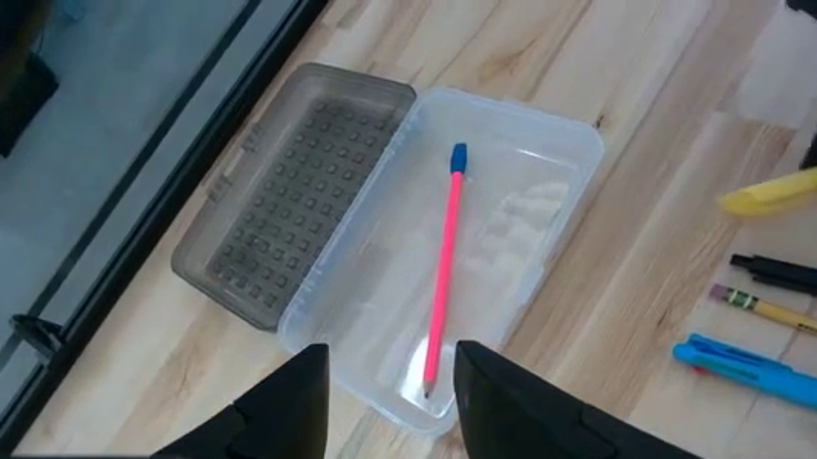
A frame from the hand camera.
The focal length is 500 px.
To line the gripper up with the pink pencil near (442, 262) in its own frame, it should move 52 millimetres right and 48 millimetres down.
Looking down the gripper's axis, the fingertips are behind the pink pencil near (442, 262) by 224 millimetres.
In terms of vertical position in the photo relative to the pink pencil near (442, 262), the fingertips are further down.
